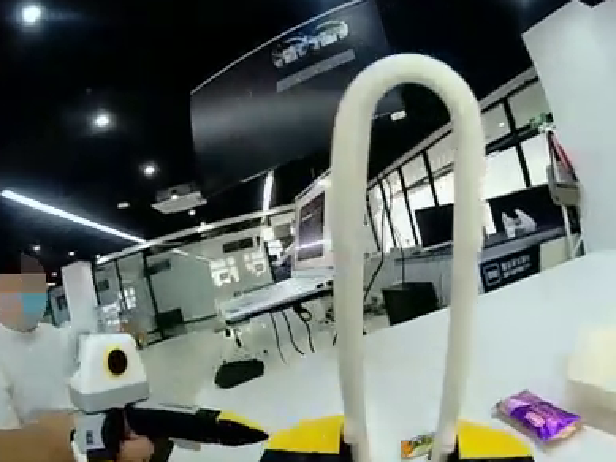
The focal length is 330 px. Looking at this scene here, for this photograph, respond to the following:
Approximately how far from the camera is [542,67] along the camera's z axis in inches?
79.47

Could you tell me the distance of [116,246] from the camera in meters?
5.183

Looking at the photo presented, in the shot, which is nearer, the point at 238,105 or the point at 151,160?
the point at 238,105

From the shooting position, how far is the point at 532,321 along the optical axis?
41.9 centimetres

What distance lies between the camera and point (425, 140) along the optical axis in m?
4.689

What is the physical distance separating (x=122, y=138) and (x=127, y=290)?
288.7cm

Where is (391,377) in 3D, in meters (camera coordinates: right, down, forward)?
(0.103, 0.190, 0.393)

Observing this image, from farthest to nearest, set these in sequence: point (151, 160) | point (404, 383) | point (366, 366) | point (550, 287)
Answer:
point (151, 160) > point (550, 287) > point (366, 366) > point (404, 383)

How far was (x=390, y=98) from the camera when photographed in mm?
635

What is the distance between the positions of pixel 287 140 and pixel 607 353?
733mm

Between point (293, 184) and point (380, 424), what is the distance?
511.5 cm

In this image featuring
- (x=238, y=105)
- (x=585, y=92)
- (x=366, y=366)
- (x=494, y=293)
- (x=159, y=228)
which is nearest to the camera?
(x=366, y=366)

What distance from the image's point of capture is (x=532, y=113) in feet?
9.223

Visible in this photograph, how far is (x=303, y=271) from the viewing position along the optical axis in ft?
2.802

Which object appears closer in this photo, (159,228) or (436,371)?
(436,371)

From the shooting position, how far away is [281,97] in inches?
30.36

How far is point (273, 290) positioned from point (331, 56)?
56.5 cm

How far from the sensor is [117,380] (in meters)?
0.236

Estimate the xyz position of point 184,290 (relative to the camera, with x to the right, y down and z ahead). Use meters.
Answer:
(-2.083, 0.902, 5.212)

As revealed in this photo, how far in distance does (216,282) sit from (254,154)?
476.6 cm

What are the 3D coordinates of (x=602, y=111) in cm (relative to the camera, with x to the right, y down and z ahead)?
(204.1, -99.3, 161.7)

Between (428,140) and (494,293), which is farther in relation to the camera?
(428,140)

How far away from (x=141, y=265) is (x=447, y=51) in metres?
5.290
